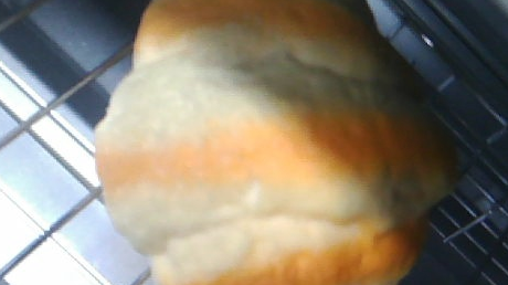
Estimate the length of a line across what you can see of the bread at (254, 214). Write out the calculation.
Real span ≈ 6.8 cm
Opposite edges: (152, 270), (430, 119)
Span in the image = √((430 − 152)² + (270 − 119)²) = 316 px
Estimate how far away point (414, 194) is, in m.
0.113
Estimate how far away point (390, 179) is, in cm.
10.8
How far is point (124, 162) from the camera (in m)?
0.106
